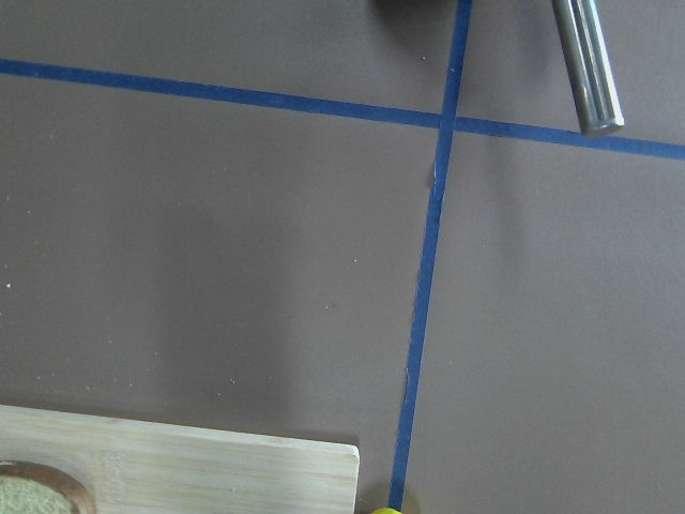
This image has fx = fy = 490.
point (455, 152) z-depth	0.352 m.
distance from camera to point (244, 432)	0.364 m.
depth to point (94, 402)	0.363 m.
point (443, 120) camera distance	0.350 m.
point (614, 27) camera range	0.347 m.
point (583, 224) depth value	0.356 m.
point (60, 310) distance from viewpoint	0.358 m.
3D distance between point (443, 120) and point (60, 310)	0.307 m.
